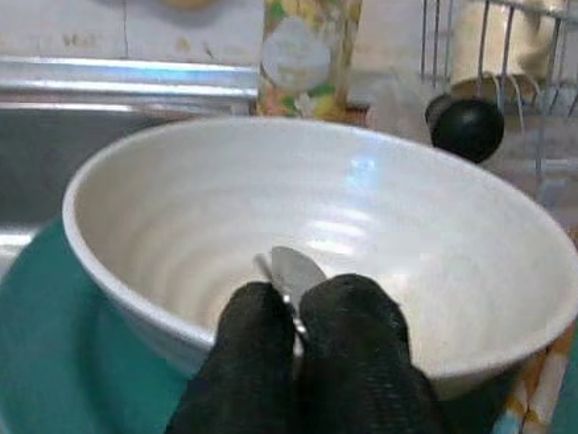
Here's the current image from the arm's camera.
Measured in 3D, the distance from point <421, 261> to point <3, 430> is 0.161 meters.
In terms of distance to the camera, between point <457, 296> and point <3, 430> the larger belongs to point <457, 296>.
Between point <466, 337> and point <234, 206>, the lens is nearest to point <466, 337>.
